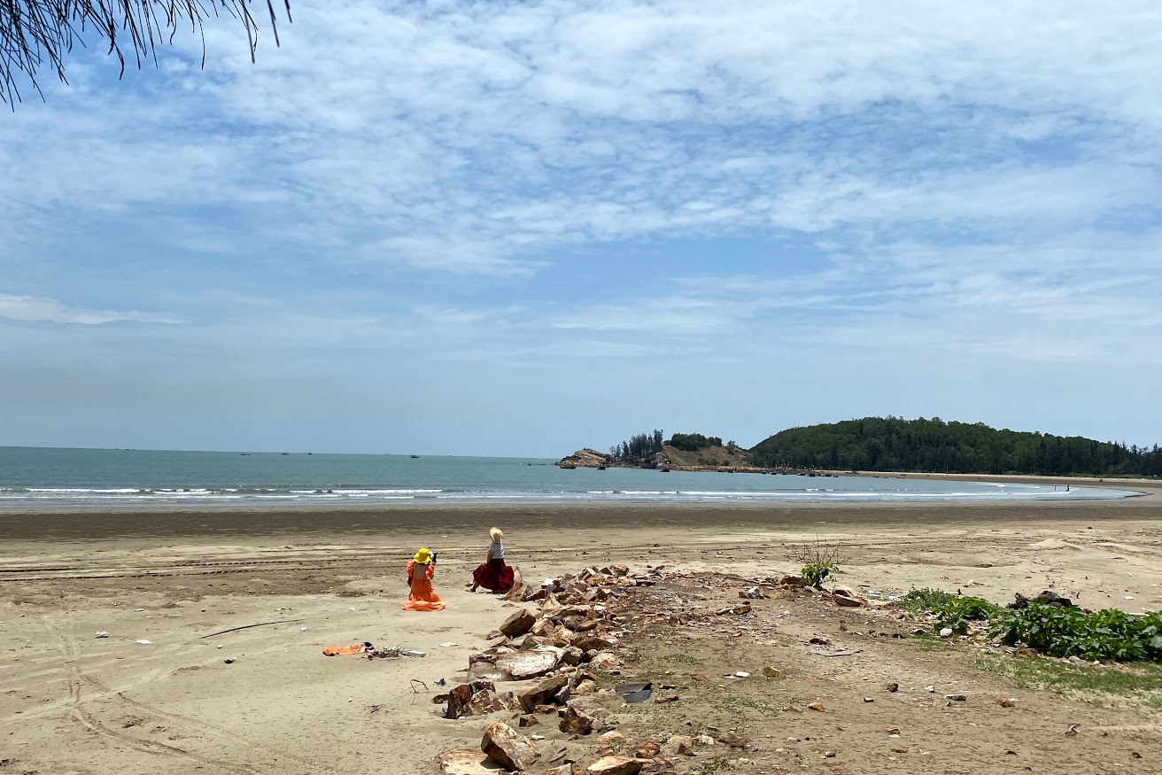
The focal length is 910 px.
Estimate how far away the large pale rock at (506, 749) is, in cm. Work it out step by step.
Opposite edges: (484, 729), (533, 762)
Actual span: about 33.2 cm
Span in pixels = sqrt((533 - 484)^2 + (762 - 729)^2) = 59 px
Depth = focal length * actual span / span in pixels = 910 * 33.2 / 59 = 512.1 cm
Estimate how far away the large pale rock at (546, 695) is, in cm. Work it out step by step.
Opposite edges: (517, 699), (568, 685)
Actual span: about 35.1 cm
Span in pixels = sqrt((568 - 517)^2 + (699 - 685)^2) = 53 px
Depth = focal length * actual span / span in pixels = 910 * 35.1 / 53 = 602.7 cm
